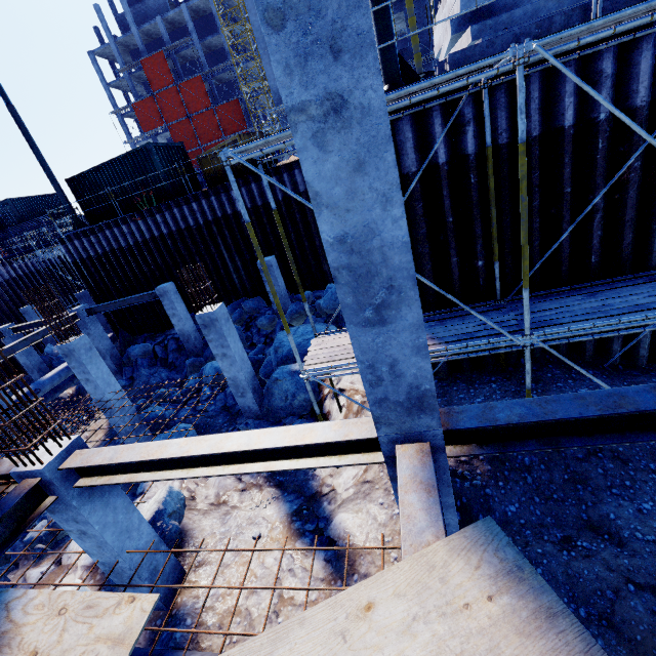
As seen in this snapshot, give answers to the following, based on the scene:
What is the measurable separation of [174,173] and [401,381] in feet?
58.1

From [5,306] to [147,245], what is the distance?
56.7 ft

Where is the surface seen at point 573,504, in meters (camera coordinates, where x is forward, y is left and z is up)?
(5.43, -4.06, -2.93)

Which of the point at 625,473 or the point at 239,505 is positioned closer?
the point at 625,473

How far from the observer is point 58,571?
776 cm

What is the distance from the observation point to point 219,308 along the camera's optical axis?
29.3 feet

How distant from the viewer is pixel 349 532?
5.91 m

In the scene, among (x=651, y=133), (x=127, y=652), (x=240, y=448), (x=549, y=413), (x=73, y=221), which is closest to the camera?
(x=127, y=652)

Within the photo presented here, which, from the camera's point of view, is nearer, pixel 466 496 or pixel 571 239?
pixel 466 496

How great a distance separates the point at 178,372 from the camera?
15672mm

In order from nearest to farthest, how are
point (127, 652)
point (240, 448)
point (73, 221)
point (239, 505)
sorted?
1. point (127, 652)
2. point (240, 448)
3. point (239, 505)
4. point (73, 221)

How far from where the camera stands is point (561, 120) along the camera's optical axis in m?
5.41

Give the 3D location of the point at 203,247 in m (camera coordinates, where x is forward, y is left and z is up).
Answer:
(15.81, 6.00, 3.88)

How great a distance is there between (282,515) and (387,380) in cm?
570

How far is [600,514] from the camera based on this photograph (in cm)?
523

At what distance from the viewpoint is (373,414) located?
3.06m

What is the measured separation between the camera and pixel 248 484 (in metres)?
8.34

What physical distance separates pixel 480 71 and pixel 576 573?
7.46 m

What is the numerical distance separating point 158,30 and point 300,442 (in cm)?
6594

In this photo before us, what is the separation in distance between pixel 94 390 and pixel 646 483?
13.9 m

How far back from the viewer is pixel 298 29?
73.2 inches

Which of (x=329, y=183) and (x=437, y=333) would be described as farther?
(x=437, y=333)

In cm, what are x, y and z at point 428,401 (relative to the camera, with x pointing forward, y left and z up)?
(290, -89, -65)
